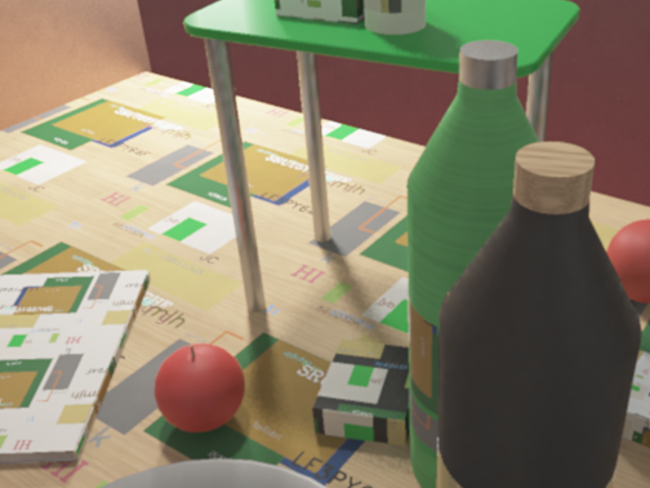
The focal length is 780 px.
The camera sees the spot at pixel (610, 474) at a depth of 13.7 inches.
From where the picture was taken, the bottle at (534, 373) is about 11.8 inches away.
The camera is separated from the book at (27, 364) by 26.8 inches.
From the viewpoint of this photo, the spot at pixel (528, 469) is 12.9 inches away.
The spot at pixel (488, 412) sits 12.6 inches from the camera.
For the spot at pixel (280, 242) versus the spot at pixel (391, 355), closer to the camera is the spot at pixel (391, 355).
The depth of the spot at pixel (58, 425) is 24.3 inches.
